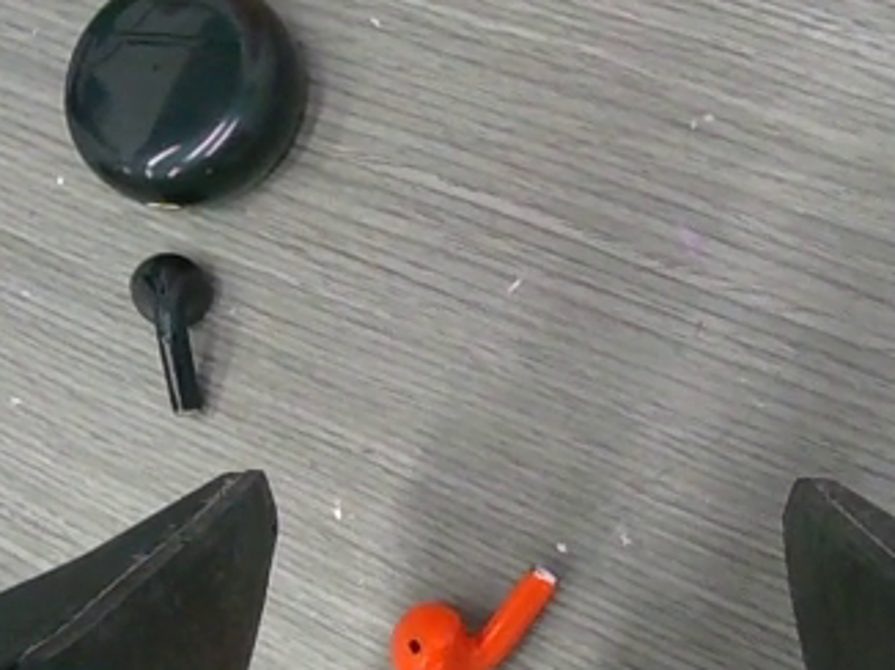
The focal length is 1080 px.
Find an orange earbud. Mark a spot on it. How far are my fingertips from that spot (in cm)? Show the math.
Where the fingertips would meet: at (524, 501), depth ≈ 14.9 cm
Orange earbud: at (435, 654), depth ≈ 18.9 cm
Forward = object depth - fingertip depth = 18.9 - 14.9 = 4.0 cm
Right of the fingertips ≈ -1.6 cm
Down from the fingertips ≈ 3.2 cm
Total distance = sqrt(forward^2 + right^2 + down^2) = sqrt(4.0^2 + (-1.6)^2 + 3.2^2) = 5.4 cm
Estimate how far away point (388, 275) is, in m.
0.215
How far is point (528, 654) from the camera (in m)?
0.197
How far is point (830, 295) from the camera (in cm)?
19.7
